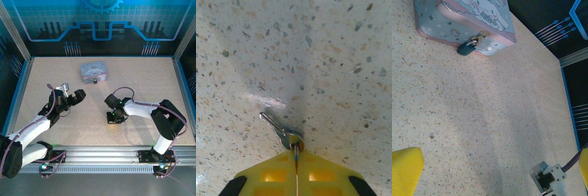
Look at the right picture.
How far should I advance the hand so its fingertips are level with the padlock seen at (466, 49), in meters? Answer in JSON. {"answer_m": 0.228}
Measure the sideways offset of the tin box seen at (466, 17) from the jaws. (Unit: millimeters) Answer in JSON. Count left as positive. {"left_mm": 51}
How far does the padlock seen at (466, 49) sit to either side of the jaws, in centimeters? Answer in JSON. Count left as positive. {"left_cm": 6.4}
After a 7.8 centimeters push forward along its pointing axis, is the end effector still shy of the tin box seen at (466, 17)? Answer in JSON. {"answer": true}
